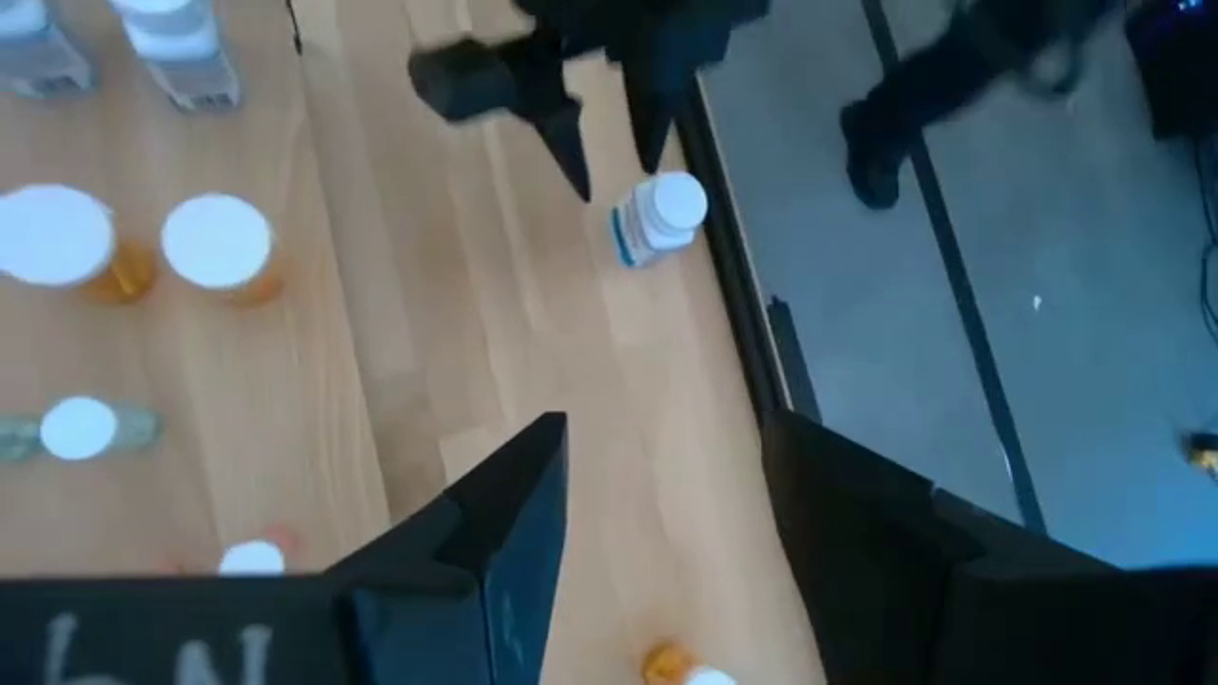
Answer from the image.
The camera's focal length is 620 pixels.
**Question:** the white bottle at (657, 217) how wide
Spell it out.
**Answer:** Two inches

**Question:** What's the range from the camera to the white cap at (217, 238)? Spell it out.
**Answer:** Eleven inches

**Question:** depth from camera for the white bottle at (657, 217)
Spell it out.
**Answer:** Sixteen inches

